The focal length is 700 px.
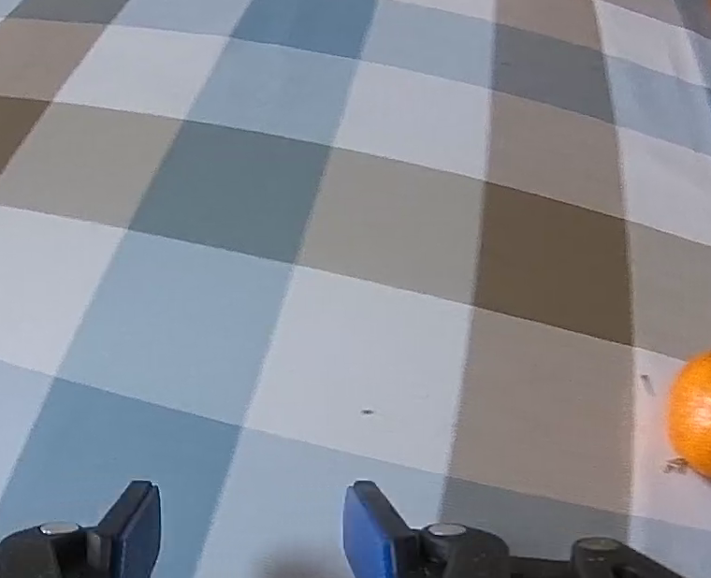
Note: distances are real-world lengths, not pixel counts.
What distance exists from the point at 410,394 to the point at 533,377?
45mm

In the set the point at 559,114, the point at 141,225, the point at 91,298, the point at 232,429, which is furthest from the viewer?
the point at 559,114

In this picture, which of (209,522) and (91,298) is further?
(91,298)

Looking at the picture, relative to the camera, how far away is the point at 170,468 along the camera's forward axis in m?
0.199

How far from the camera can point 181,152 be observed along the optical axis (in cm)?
27.6

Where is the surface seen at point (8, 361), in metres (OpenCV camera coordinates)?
(-0.115, 0.023, 0.212)

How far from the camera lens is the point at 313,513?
197 millimetres

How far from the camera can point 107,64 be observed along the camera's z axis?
307 millimetres

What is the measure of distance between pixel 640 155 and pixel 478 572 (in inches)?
10.80

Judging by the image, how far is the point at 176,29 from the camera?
32.8 centimetres

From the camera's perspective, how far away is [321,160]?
0.924ft

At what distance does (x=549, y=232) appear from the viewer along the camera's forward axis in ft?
0.897

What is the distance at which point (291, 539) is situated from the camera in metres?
0.192

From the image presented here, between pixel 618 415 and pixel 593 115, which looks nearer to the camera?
pixel 618 415

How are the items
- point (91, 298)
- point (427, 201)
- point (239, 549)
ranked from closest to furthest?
point (239, 549), point (91, 298), point (427, 201)

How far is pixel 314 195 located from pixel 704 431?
16.6 cm

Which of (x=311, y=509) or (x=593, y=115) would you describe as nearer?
(x=311, y=509)

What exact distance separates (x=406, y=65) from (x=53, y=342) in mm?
208

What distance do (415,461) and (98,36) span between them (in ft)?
0.843

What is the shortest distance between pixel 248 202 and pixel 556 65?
0.188m

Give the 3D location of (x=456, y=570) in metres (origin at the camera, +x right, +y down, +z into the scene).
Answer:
(0.014, 0.037, 0.088)

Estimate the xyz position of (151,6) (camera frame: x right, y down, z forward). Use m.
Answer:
(-0.104, -0.153, 0.339)

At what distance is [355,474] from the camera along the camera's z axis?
8.11 inches
